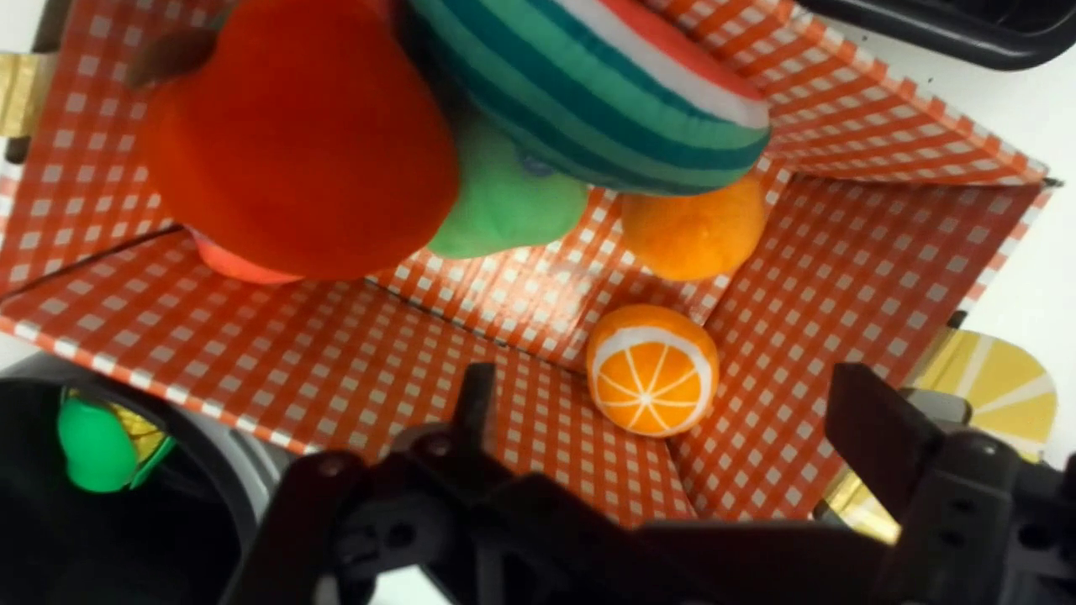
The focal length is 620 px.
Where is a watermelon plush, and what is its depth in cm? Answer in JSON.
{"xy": [589, 100], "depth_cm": 16.9}
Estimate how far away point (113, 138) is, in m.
0.18
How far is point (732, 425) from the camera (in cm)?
25.6
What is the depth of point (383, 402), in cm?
21.8
